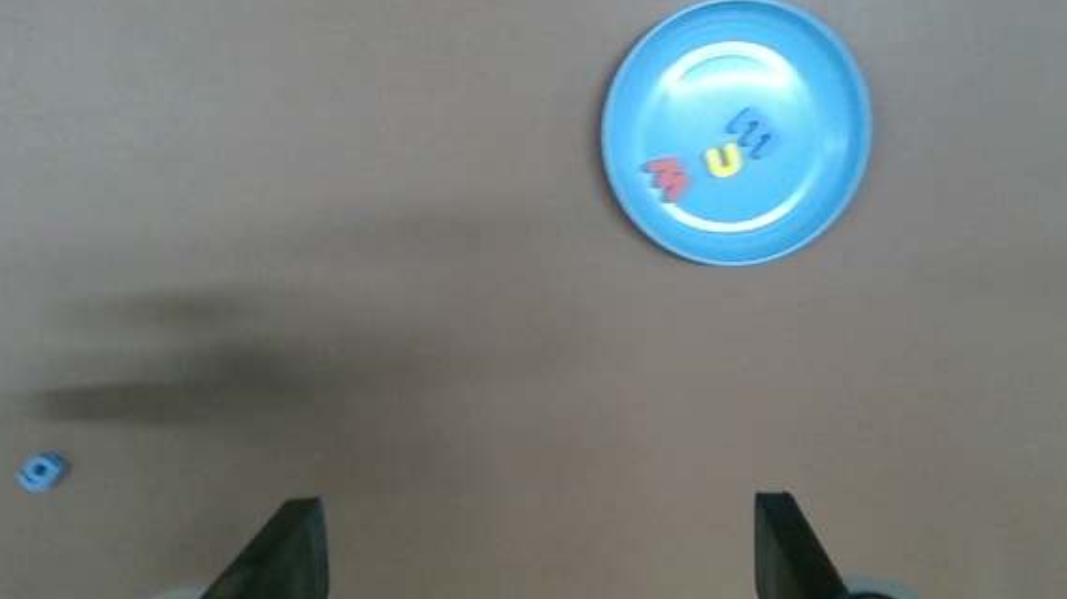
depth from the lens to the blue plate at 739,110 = 55.5 centimeters
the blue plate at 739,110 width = 20.0 centimeters
